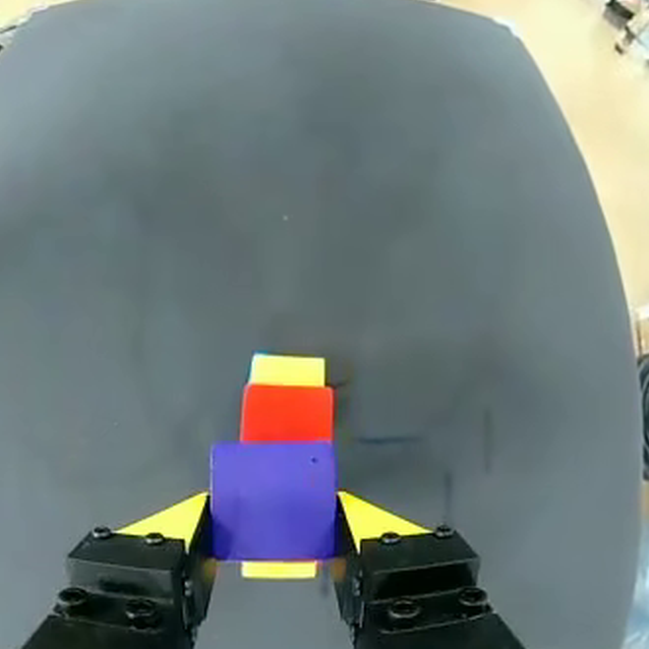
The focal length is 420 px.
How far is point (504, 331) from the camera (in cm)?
27.8
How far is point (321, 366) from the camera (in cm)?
17.2
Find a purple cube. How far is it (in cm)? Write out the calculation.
Location: (272, 490)
Edge pixels: (211, 501), (335, 501)
Apparent size = 335 - 211 = 124 px
Physical size ~ 2.9 cm
Distance = focal length * physical size / apparent size = 420 * 2.9 / 124 = 9.8 cm
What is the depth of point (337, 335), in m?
0.27
